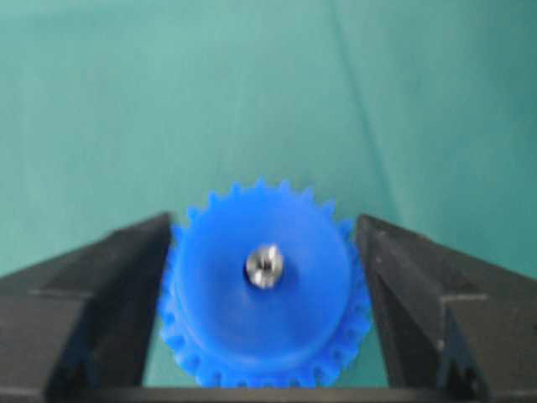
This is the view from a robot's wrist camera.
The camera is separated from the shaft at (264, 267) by 177 mm.
